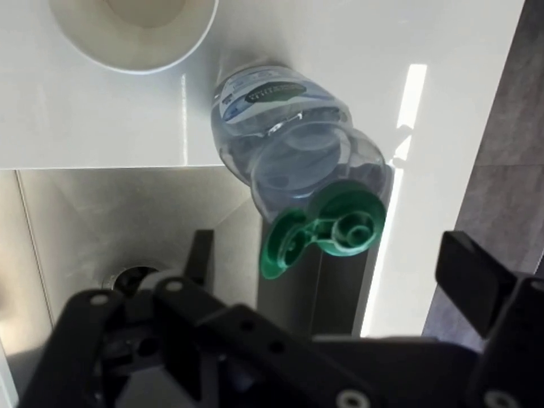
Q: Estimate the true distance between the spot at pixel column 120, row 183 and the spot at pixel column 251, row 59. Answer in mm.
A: ~299 millimetres
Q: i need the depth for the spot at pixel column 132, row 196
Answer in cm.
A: ~57 centimetres
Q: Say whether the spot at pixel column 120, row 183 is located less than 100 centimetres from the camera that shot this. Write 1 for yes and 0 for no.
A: 1
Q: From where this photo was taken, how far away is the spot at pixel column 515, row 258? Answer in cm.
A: ~170 centimetres
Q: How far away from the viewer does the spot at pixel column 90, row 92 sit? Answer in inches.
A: ~13 inches
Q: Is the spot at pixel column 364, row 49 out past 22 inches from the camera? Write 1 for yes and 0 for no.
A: 0
